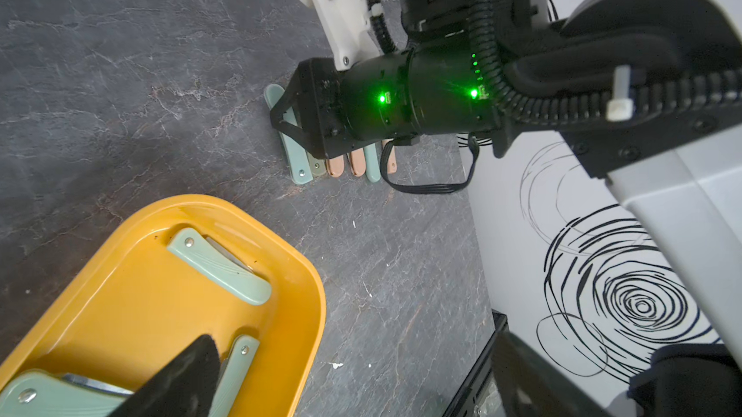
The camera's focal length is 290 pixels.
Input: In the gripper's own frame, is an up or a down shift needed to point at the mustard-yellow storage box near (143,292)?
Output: down
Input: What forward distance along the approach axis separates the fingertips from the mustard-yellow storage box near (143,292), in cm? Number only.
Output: 9.3
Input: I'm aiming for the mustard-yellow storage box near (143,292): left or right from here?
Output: left
